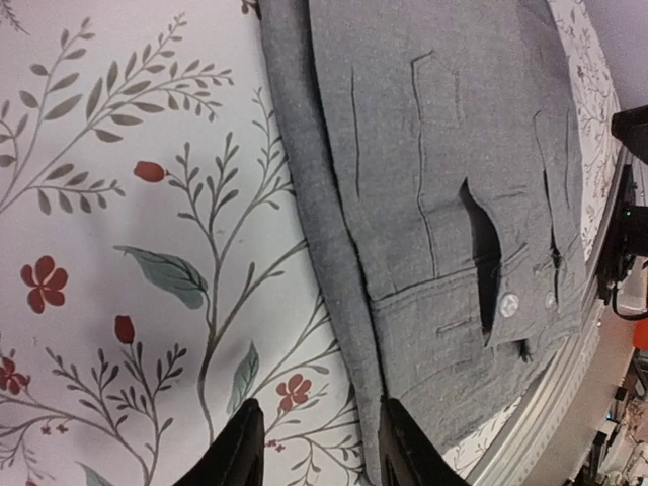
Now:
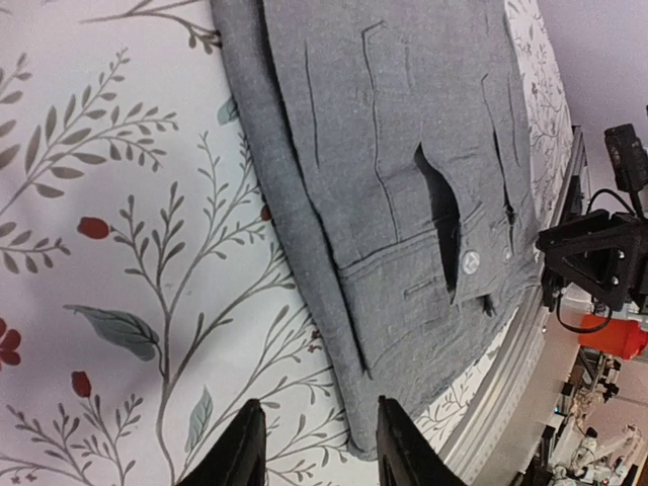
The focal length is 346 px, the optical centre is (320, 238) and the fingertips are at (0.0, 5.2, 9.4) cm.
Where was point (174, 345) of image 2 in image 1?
[223, 294]
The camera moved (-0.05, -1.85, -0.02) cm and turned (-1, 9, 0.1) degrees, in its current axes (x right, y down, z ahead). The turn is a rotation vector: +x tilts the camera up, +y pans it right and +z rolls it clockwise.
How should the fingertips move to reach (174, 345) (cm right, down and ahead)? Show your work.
In image 1: (223, 294)
Lens distortion: too large to triangulate
Depth by eye ≈ 10.2 cm
Right of the camera ≈ -4.8 cm
Down from the camera ≈ 3.5 cm
From the fingertips = (right, down, depth) − fingertips = (-4.8, 3.5, 10.2) − (0.0, 5.2, 9.4) = (-4.8, -1.7, 0.8) cm
Would closing now pinch that exact spot? maybe
